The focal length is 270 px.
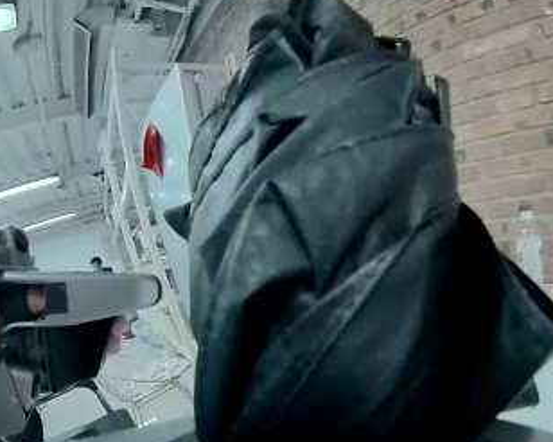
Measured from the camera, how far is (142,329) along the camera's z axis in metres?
2.395

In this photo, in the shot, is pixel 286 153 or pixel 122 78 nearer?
pixel 286 153

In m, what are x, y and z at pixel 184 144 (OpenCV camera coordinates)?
(-0.238, -0.197, 0.707)

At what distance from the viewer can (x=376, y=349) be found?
0.185ft

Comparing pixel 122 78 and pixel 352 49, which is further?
pixel 122 78

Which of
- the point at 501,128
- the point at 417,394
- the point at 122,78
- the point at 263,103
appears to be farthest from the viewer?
the point at 122,78

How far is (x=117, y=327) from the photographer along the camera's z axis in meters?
0.195

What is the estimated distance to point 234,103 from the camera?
83mm

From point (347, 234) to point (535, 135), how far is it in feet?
2.680

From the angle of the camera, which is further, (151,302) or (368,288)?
(151,302)

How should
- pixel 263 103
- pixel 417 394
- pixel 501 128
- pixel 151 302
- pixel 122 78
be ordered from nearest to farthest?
1. pixel 417 394
2. pixel 263 103
3. pixel 151 302
4. pixel 501 128
5. pixel 122 78

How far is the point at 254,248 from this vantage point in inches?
2.50

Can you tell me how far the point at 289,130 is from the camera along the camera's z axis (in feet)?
0.231

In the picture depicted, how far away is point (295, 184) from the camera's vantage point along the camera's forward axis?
64 mm

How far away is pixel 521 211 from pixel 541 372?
0.479 meters

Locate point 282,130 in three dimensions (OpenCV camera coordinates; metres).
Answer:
(0.001, -0.024, 0.071)

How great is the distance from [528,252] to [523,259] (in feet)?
0.075

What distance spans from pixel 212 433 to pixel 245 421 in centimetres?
1.1

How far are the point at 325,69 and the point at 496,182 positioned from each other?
0.810 m

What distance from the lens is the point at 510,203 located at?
1.926 ft

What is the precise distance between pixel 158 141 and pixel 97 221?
4.589 m

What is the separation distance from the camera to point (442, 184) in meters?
0.063

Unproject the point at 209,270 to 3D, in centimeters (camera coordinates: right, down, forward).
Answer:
(-1.9, 1.3, 7.5)
